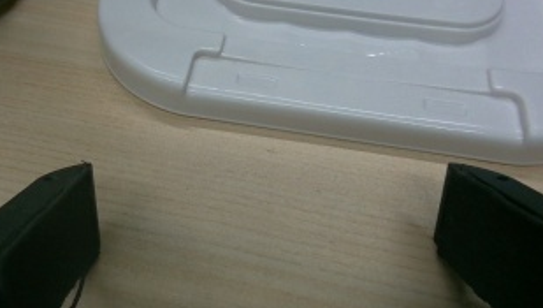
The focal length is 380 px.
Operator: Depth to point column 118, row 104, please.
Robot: Approx. 4.6 inches.
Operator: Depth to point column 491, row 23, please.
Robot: Approx. 5.2 inches.
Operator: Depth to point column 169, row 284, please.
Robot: Approx. 3.7 inches.
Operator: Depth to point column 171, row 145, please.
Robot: Approx. 4.4 inches.
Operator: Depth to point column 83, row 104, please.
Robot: Approx. 4.6 inches.
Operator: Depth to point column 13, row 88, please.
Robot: Approx. 4.6 inches.
